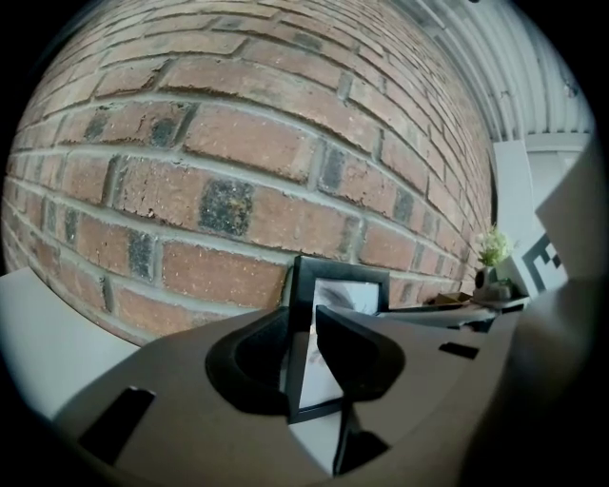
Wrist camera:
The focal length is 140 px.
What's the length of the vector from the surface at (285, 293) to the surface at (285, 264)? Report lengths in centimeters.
2.8 cm.

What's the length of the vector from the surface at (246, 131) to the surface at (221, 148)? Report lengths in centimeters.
2.5 cm.

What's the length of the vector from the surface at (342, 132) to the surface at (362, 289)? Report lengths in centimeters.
15.6 cm.

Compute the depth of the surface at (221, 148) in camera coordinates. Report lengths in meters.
0.091 m.

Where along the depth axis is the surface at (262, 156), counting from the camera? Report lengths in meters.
0.102 m.

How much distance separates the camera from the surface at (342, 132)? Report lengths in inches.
4.7 in.

